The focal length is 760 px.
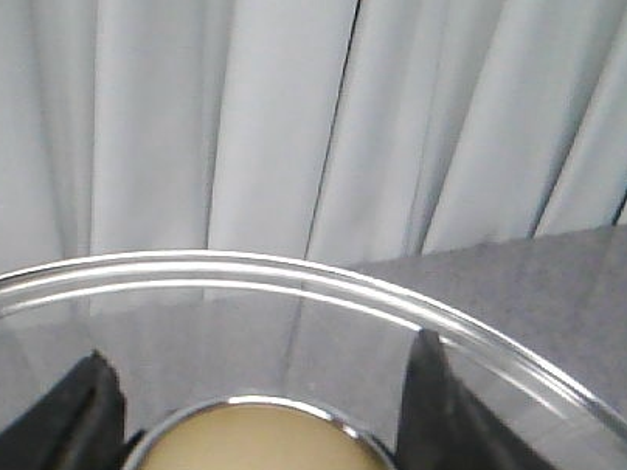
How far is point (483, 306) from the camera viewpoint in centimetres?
66.5

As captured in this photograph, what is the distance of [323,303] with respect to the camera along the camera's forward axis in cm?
22.1

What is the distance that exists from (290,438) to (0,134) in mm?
416

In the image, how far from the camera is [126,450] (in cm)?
10.3

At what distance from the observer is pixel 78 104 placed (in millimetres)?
488

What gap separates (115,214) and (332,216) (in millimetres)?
189

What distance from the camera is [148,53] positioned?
1.591 ft

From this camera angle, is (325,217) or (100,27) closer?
(100,27)

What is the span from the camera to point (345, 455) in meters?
0.10

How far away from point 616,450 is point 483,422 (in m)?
0.09

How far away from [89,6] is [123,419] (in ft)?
1.31

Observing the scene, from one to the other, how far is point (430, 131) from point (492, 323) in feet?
0.56

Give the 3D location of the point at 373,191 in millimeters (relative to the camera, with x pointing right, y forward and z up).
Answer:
(51, 654, 37)

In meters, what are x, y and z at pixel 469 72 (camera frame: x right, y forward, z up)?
(0.127, 0.631, 0.133)

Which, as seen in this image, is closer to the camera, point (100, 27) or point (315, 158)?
point (100, 27)

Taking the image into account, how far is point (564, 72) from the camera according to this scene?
672mm

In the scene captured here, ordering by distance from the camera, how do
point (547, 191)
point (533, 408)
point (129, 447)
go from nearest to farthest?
point (129, 447) < point (533, 408) < point (547, 191)

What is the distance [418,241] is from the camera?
71.9 cm

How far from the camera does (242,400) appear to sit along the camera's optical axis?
4.26 inches

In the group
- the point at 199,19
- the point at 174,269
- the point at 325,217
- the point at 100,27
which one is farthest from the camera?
the point at 325,217

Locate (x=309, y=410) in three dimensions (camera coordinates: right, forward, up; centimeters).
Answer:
(-0.1, 10.8, -2.5)

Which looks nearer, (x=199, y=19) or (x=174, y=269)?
(x=174, y=269)

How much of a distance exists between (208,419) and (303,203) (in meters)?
0.52
